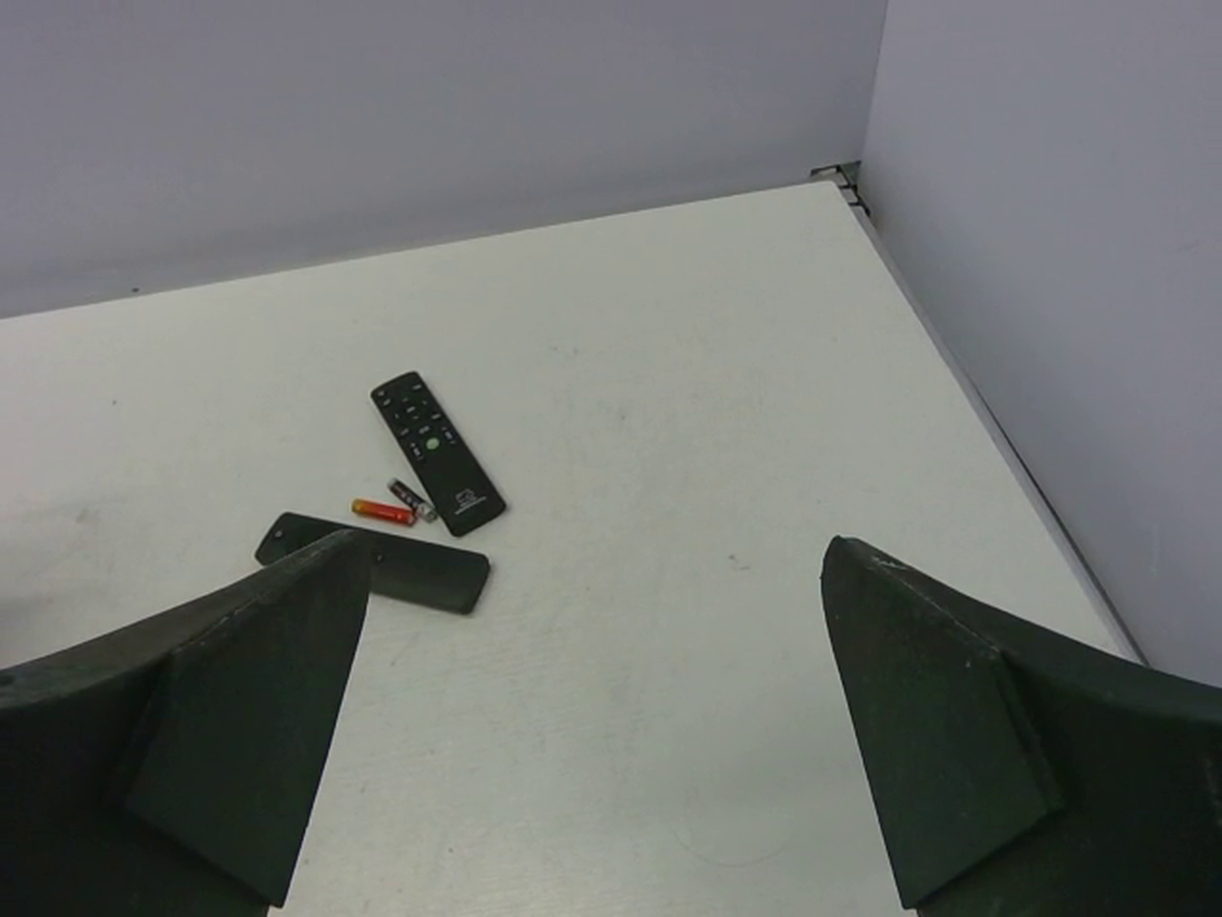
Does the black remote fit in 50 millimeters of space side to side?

yep

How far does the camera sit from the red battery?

about 484 millimeters

